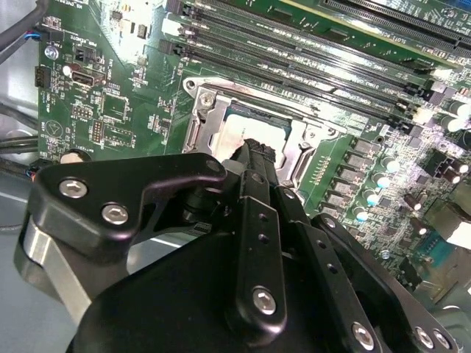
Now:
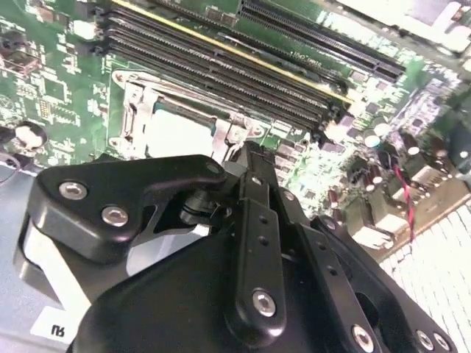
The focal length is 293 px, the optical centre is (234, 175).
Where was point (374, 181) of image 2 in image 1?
[461, 170]
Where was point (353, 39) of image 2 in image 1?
[429, 22]
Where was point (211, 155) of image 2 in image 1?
[283, 163]
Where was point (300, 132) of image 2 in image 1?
[375, 128]
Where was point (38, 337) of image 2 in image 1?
out of view
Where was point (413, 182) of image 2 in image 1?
out of view
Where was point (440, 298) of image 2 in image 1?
out of view
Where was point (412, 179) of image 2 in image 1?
out of view
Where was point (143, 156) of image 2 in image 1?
hidden
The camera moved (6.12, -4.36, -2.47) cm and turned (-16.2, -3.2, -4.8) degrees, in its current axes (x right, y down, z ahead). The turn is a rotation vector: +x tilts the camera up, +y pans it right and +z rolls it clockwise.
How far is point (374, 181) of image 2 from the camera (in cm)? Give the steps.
Same point in image 1: (461, 170)
Lens distortion: small
With the camera's turn undone = (461, 170) rotated by (16.2, 3.2, 4.8) degrees = (501, 104)
Disparity in x = 501 - 374 = 127 px
Pixels from centre = 501 - 234 = 267 px
Depth = (focal length * move right - pixels from centre * move ahead) / disparity = (293 * 6.12 - 267 * (-2.47)) / 127 = (1793.16 - (-659.49)) / 127 = 2452.65 / 127 = 19.3 cm
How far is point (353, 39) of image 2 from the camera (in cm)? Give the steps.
Same point in image 1: (429, 22)
Lens distortion: small
With the camera's turn undone = (429, 22) rotated by (16.2, 3.2, 4.8) degrees = (521, -93)
Disparity in x = 521 - 353 = 168 px
Pixels from centre = 521 - 234 = 287 px
Depth = (focal length * move right - pixels from centre * move ahead) / disparity = (293 * 6.12 - 287 * (-2.47)) / 168 = (1793.16 - (-708.89)) / 168 = 2502.05 / 168 = 14.9 cm
